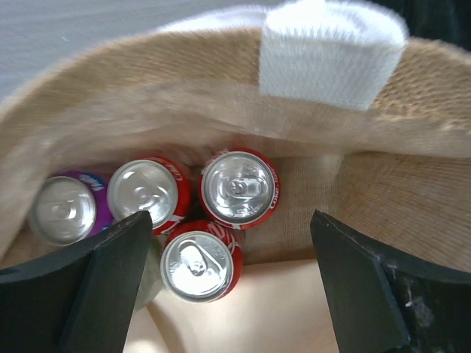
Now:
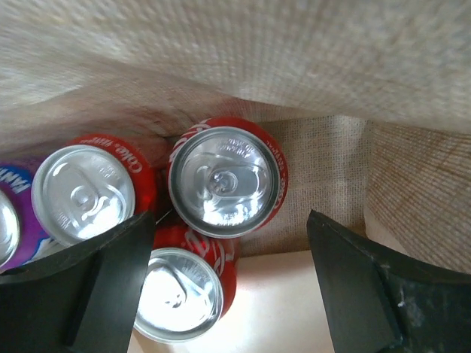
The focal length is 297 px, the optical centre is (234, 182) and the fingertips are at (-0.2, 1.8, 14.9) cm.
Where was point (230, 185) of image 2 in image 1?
[241, 189]
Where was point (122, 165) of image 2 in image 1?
[170, 174]
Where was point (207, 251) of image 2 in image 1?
[223, 236]
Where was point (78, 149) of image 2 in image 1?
[142, 163]
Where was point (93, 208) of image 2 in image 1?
[148, 202]
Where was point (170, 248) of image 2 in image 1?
[198, 232]
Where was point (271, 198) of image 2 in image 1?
[269, 199]
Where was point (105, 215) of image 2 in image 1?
[156, 208]
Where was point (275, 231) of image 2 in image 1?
[271, 245]
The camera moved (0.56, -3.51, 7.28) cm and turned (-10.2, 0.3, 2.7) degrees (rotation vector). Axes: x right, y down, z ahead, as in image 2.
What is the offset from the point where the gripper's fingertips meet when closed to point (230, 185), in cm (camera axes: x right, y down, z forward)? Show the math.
Match in image 1: (241, 189)
Lens distortion: small
Without the rotation = (241, 189) rotated by (10.2, -0.3, -2.7) degrees = (239, 135)
Shift in y = 135 - 185 = -50 px
Pixels from centre = 135 - 182 = -47 px
Depth = (focal length * move down - pixels from centre * move ahead) / shift = (297 * (-3.51) - (-47) * 7.28) / (-50) = (-1042.47 - (-342.16)) / (-50) = -700.31 / (-50) = 14.0 cm
Right of the camera = (x - centre x) * depth / focal length = (230 - 234) * 14.0 / 297 = -0.2 cm
Down from the camera = (y - centre y) * depth / focal length = (185 - 182) * 14.0 / 297 = 0.1 cm
From the fingertips = (right, down, depth) - fingertips = (-0.2, 0.1, 14.0) - (-0.2, 1.8, 14.9) = (0.0, -1.7, -0.9) cm
Would closing now pinch that exact spot? maybe
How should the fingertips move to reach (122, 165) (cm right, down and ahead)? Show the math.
Match in image 1: (170, 174)
Lens distortion: small
Without the rotation = (170, 174) rotated by (10.2, -0.3, -2.7) degrees = (165, 123)
Shift in x = 165 - 122 = 43 px
Pixels from centre = 165 - 234 = -69 px
Depth = (focal length * move right - pixels from centre * move ahead) / shift = (297 * 0.56 - (-69) * 7.28) / 43 = (166.32 - (-502.32)) / 43 = 668.64 / 43 = 15.5 cm
Right of the camera = (x - centre x) * depth / focal length = (122 - 234) * 15.5 / 297 = -5.8 cm
Down from the camera = (y - centre y) * depth / focal length = (165 - 182) * 15.5 / 297 = -0.9 cm
From the fingertips = (right, down, depth) - fingertips = (-5.8, -0.9, 15.5) - (-0.2, 1.8, 14.9) = (-5.6, -2.7, 0.6) cm
Would closing now pinch that exact spot? no
